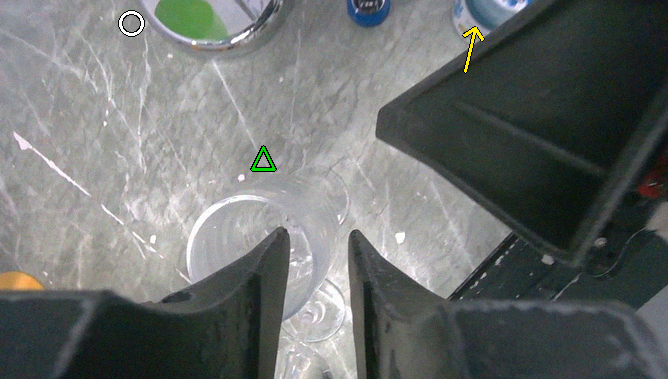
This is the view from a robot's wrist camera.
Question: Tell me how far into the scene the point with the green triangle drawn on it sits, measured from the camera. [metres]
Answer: 0.320m.

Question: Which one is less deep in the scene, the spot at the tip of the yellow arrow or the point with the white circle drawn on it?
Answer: The spot at the tip of the yellow arrow.

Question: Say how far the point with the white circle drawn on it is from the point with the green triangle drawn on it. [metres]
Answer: 0.177m.

